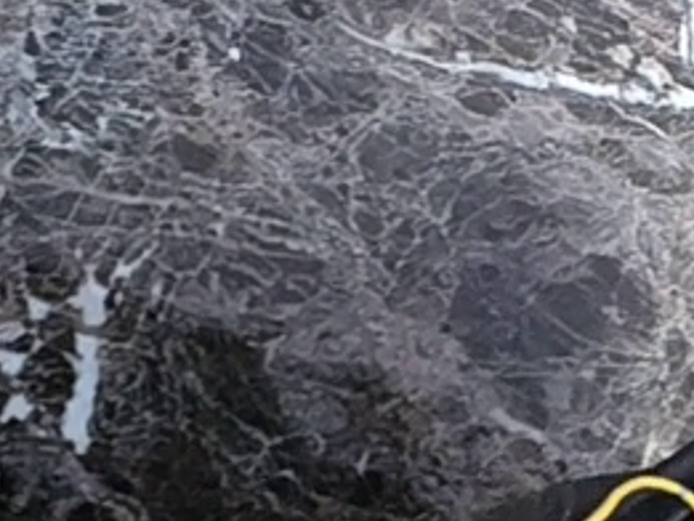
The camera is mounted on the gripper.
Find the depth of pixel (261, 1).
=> 240 mm
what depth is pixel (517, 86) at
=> 263 mm
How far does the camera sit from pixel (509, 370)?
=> 234 mm
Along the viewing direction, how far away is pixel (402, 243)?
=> 233 mm
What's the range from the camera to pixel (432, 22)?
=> 259 mm
